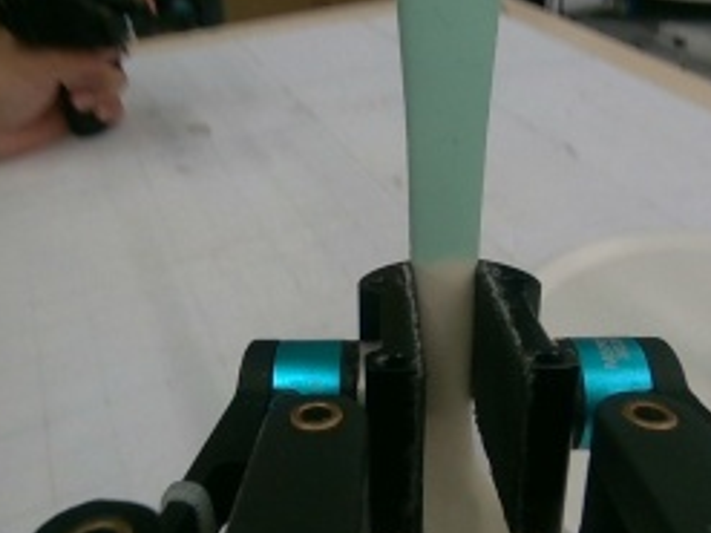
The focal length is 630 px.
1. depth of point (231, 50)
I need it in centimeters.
57.1 cm
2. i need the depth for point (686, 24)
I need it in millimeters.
2497 mm
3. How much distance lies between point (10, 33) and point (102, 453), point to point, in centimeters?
27.4 cm
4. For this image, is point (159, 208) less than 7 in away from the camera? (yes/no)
no
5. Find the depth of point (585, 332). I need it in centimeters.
25.7 cm
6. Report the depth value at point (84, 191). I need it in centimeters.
38.6 cm
